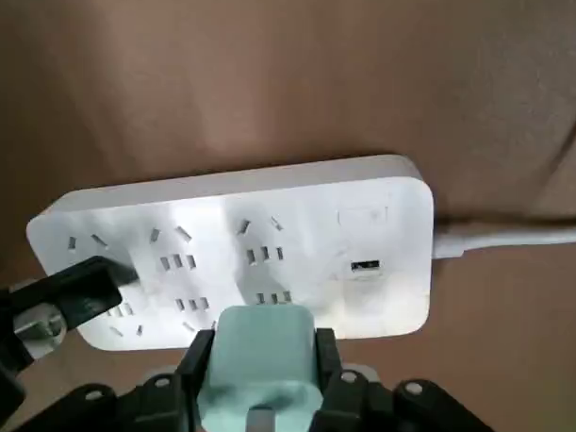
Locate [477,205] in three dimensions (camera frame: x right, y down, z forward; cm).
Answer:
(9.3, -0.5, 17.9)

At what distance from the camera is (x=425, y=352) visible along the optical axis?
0.228 meters

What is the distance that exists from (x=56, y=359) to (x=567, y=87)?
12.81 inches

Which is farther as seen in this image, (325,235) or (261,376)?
(325,235)

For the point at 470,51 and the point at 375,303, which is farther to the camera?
the point at 375,303

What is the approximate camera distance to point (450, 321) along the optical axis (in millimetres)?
215

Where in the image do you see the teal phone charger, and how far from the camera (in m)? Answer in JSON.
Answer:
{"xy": [258, 351], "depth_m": 0.131}

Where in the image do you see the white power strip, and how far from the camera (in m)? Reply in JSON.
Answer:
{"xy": [240, 239], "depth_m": 0.160}

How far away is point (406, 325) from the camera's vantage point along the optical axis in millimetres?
180

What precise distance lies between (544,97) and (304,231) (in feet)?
0.385

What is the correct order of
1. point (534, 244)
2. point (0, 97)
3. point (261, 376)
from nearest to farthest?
1. point (261, 376)
2. point (0, 97)
3. point (534, 244)

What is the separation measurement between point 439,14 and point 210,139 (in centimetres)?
10.8

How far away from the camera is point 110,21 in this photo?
146 mm

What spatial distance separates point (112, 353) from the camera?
0.238 meters

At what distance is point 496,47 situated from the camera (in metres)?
0.146

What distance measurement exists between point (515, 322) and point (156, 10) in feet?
0.807

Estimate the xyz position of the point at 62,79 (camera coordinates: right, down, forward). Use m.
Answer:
(-0.098, -0.059, 0.158)

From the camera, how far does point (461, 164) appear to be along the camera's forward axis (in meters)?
0.170

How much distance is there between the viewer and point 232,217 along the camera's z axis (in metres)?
0.156
